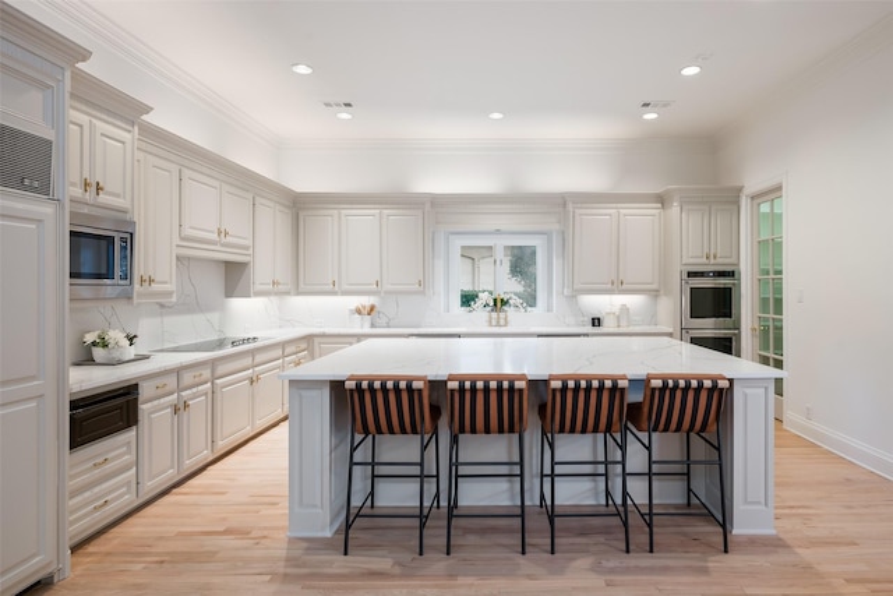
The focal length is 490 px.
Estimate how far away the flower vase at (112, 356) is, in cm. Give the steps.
Opposite edges: (91, 355), (135, 354)
Real size ≈ 26.9 cm
Apparent size = √((135 − 91)² + (355 − 354)²) = 44 px
Depth = focal length × real size ÷ apparent size = 490 × 26.9 ÷ 44 = 299.6 cm
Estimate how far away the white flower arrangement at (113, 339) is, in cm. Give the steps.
Opposite edges: (82, 338), (137, 338)
Real size ≈ 33.8 cm
Apparent size = 137 − 82 = 55 px
Depth = focal length × real size ÷ apparent size = 490 × 33.8 ÷ 55 = 301.1 cm
